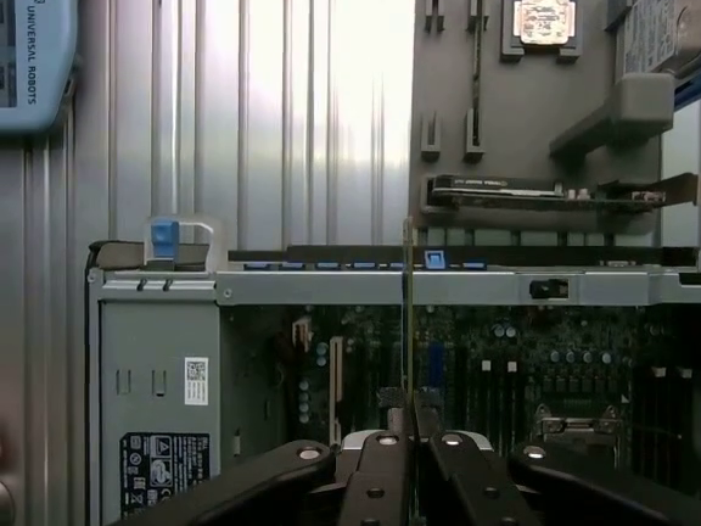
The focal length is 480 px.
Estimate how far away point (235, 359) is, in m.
0.281
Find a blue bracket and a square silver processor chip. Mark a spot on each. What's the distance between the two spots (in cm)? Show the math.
Blue bracket: pixel (166, 231), depth ≈ 25.9 cm
Square silver processor chip: pixel (544, 15), depth ≈ 38.9 cm
Difference in the image plane ≈ 30.9 cm
Depth difference = 38.9 - 25.9 = 13.0 cm
Distance = sqrt(difference in the image plane^2 + depth difference^2) = sqrt(30.9^2 + 13.0^2) = 33.5 cm
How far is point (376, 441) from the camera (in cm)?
11.1
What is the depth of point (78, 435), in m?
0.427
